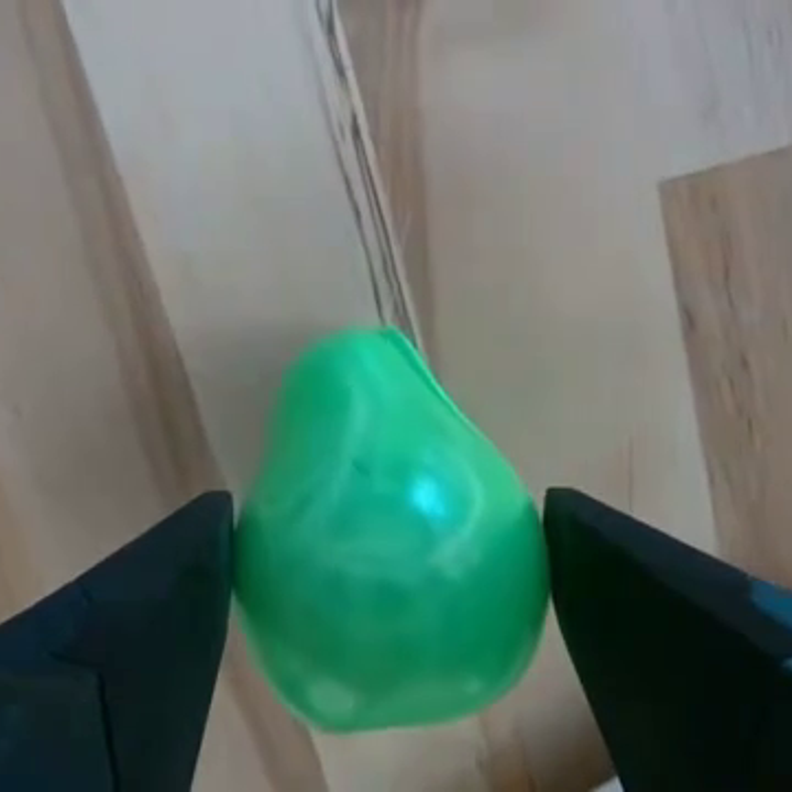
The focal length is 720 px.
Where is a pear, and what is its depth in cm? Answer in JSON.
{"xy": [390, 529], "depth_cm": 9.2}
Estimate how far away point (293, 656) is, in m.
0.095
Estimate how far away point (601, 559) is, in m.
0.087
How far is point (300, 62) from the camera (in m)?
0.118
